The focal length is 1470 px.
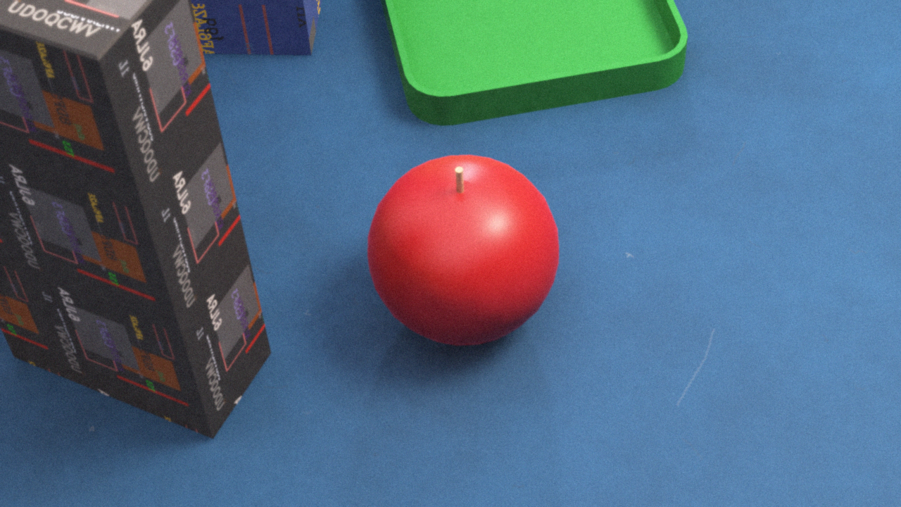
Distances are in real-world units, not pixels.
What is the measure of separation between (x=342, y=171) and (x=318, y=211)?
0.073 ft

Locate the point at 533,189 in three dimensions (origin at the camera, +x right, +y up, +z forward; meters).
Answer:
(0.028, 0.022, 0.499)

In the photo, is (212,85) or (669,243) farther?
(212,85)

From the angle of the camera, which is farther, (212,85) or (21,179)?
(212,85)

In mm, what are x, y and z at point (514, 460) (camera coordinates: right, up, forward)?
(21, -69, 489)

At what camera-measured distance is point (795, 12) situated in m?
0.624

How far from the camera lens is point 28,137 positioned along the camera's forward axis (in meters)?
0.407

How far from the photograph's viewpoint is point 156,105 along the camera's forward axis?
1.300ft

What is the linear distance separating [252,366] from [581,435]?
116 mm

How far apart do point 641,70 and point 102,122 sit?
266 mm

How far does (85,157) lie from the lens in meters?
0.401

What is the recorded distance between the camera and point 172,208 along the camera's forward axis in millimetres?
422

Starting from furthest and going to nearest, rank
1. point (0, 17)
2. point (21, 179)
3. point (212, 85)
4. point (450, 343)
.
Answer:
1. point (212, 85)
2. point (450, 343)
3. point (21, 179)
4. point (0, 17)

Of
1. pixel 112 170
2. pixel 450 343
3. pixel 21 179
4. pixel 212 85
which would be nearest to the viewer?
pixel 112 170

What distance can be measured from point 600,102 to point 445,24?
78mm

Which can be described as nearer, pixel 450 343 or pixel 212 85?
pixel 450 343

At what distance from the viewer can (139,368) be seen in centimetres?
48.4

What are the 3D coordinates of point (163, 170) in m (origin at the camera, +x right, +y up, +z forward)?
(-0.080, 0.023, 0.411)

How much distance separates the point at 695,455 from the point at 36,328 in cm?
22.5

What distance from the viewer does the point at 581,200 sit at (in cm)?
56.1

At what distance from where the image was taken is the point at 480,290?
479 millimetres

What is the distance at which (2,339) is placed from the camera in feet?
1.738

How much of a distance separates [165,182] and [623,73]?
234 mm
